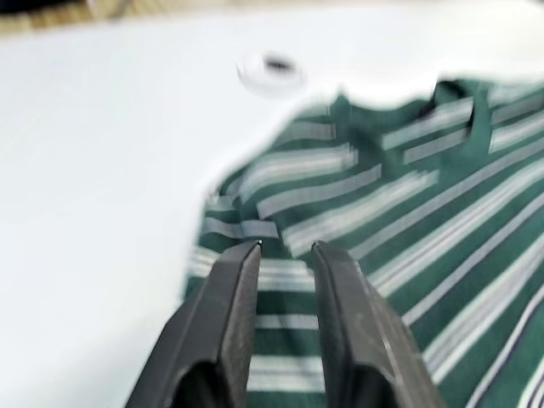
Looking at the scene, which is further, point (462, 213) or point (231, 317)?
point (462, 213)

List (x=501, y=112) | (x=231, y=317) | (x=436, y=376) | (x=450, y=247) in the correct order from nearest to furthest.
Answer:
1. (x=231, y=317)
2. (x=436, y=376)
3. (x=450, y=247)
4. (x=501, y=112)

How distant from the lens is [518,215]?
0.161 m

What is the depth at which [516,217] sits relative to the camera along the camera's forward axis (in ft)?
0.524

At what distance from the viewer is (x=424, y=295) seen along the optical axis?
0.421ft

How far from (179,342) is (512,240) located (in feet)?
0.606

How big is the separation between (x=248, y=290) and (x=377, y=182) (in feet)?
0.391

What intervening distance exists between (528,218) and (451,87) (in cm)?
12.7

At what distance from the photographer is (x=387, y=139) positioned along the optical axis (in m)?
0.180

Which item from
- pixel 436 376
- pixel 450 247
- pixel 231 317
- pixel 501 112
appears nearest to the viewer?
pixel 231 317

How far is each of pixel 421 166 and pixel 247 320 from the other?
0.520 feet

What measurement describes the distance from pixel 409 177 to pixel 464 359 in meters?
0.103

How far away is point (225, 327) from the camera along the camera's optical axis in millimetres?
58

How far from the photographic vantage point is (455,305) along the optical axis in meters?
0.127

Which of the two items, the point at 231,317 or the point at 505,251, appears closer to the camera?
the point at 231,317

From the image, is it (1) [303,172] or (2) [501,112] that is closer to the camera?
(1) [303,172]

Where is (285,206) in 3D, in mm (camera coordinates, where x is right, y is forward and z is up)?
(4, 136, 8)

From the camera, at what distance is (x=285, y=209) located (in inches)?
5.33

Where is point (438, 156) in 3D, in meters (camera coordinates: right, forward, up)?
(0.110, 0.178, 0.045)

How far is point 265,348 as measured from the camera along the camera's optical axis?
0.334ft

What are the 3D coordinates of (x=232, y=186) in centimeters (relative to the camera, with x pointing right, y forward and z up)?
(-2.7, 14.9, 2.1)

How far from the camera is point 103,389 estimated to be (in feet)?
0.322

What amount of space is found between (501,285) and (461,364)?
0.050 meters
